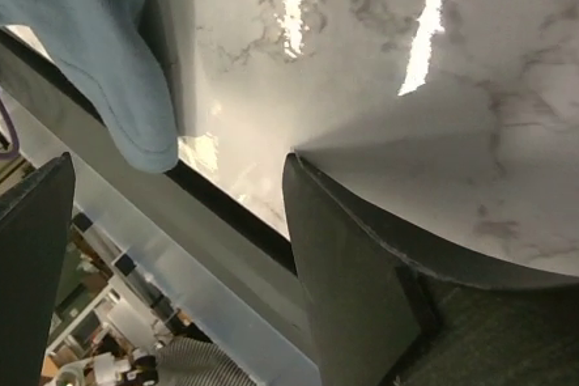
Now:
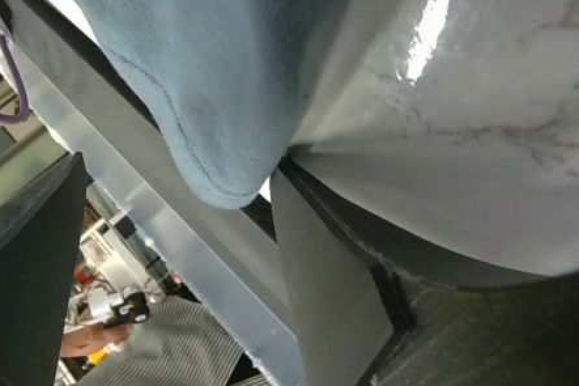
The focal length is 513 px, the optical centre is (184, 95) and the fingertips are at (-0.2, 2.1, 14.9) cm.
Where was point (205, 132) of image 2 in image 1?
[123, 105]
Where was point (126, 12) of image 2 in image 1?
[58, 22]
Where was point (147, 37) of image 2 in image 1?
[76, 39]
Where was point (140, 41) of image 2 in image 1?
[73, 44]
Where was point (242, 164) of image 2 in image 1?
[144, 118]
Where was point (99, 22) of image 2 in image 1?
[44, 34]
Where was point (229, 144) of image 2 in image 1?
[137, 107]
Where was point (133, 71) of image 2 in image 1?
[76, 72]
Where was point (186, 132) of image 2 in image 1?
[114, 112]
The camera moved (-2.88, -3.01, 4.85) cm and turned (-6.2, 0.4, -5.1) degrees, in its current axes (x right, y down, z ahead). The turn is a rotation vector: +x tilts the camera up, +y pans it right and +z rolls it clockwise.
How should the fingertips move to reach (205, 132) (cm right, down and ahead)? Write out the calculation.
Match in image 1: (123, 105)
Lens distortion: small
Without the rotation = (123, 105) rotated by (6.2, -0.4, 5.1) degrees = (121, 44)
Disparity in y = 44 - 132 = -88 px
Pixels from centre = 44 - 95 = -51 px
Depth = (focal length * move down - pixels from centre * move ahead) / disparity = (513 * (-3.01) - (-51) * 4.85) / (-88) = (-1544.13 - (-247.35)) / (-88) = -1296.78 / (-88) = 14.7 cm
Right of the camera = (x - centre x) * depth / focal length = (205 - 184) * 14.7 / 513 = 0.6 cm
Down from the camera = (y - centre y) * depth / focal length = (132 - 95) * 14.7 / 513 = 1.1 cm
From the fingertips = (right, down, depth) - fingertips = (0.6, 1.1, 14.7) - (-0.2, 2.1, 14.9) = (0.8, -1.0, -0.2) cm
Between the fingers? maybe
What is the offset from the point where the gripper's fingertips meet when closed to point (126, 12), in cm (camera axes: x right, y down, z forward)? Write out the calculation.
Match in image 1: (58, 22)
Lens distortion: small
Without the rotation = (58, 22) rotated by (6.2, -0.4, 5.1) degrees = (61, -47)
Disparity in x = 61 - 126 = -65 px
Pixels from centre = 61 - 184 = -123 px
Depth = (focal length * move right - pixels from centre * move ahead) / disparity = (513 * (-2.88) - (-123) * 4.85) / (-65) = (-1477.44 - (-596.55)) / (-65) = -880.89 / (-65) = 13.6 cm
Right of the camera = (x - centre x) * depth / focal length = (126 - 184) * 13.6 / 513 = -1.5 cm
Down from the camera = (y - centre y) * depth / focal length = (12 - 95) * 13.6 / 513 = -2.2 cm
From the fingertips = (right, down, depth) - fingertips = (-1.5, -2.2, 13.6) - (-0.2, 2.1, 14.9) = (-1.3, -4.3, -1.3) cm
Between the fingers? no
